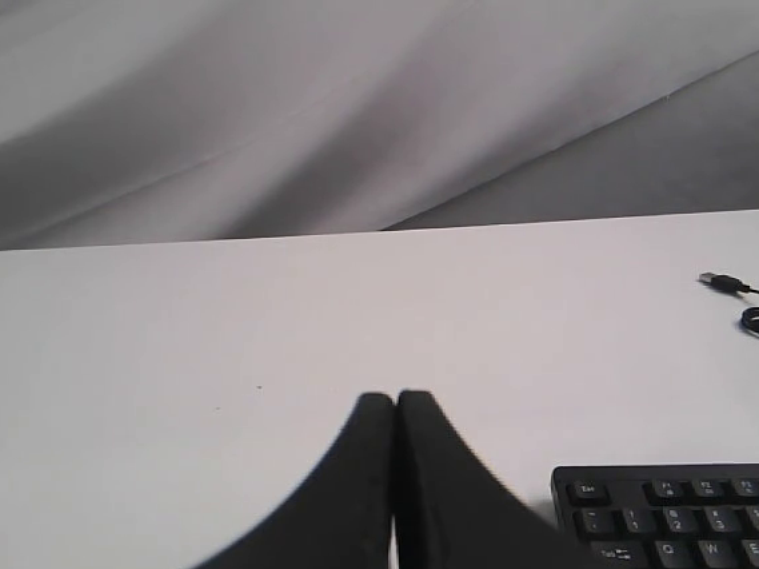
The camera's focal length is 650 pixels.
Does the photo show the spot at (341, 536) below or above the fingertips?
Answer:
In the photo, the spot at (341, 536) is below the fingertips.
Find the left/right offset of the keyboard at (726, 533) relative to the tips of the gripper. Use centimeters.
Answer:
That's 15.5cm to the right.
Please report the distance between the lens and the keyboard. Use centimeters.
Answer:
It's roughly 30.9cm from the lens.
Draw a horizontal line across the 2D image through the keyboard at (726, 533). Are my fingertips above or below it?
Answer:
In the 2D image, the fingertips are above the keyboard at (726, 533).
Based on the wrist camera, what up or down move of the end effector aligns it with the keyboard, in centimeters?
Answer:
Moving 14.2cm down aligns it.
